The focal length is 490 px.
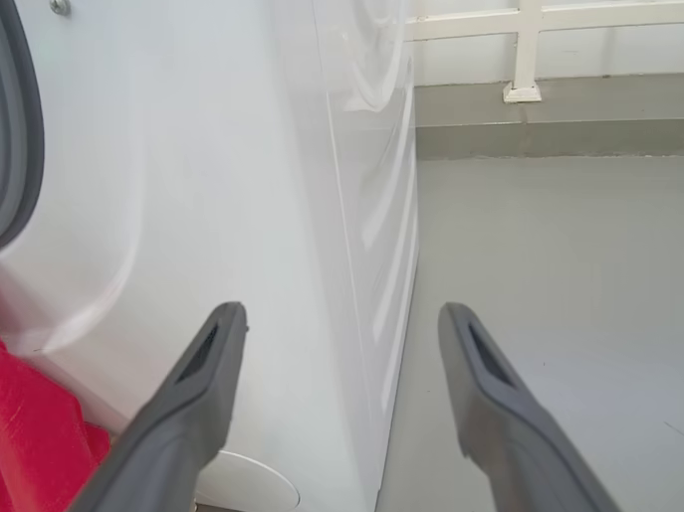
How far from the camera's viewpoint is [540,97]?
40.57 inches

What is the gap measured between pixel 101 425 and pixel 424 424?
1.050ft

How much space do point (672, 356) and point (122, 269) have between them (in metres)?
0.59

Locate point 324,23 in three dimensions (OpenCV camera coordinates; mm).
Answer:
(-9, -110, 233)

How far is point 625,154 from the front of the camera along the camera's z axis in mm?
942

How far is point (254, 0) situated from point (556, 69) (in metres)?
1.10

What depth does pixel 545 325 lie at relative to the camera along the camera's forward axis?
620mm

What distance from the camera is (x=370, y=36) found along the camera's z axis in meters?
0.34

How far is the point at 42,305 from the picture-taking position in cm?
33.1

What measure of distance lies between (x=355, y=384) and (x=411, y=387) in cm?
25.2

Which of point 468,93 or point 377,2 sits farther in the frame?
point 468,93

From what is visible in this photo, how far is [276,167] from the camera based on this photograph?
20.9cm

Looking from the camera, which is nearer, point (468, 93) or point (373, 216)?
point (373, 216)

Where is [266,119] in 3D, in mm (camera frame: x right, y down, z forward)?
(-31, -55, 197)

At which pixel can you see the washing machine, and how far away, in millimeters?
(247,180), 216 millimeters

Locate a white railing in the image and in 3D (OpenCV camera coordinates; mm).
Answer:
(536, 9), at (375, -480, 966)

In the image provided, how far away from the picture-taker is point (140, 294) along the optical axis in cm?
27.7

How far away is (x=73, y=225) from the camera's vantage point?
0.28m

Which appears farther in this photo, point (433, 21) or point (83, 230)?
point (433, 21)
